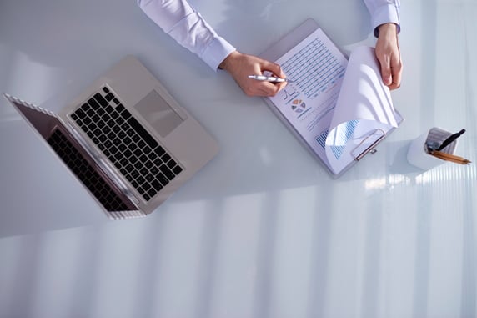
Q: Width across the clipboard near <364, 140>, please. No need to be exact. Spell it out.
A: two hundred twelve millimetres
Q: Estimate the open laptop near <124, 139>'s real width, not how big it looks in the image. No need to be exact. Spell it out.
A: three hundred eighteen millimetres
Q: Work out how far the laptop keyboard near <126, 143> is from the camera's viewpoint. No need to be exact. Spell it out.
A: one thousand one hundred ninety-seven millimetres
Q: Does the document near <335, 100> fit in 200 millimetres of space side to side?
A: no
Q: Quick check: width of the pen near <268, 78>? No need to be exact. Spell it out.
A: eleven millimetres
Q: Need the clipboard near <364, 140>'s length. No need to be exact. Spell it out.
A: three hundred thirty-five millimetres
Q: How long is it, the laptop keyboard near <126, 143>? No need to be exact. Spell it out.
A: two hundred fifty-seven millimetres
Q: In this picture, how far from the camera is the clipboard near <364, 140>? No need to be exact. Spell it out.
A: one thousand two hundred twenty-two millimetres
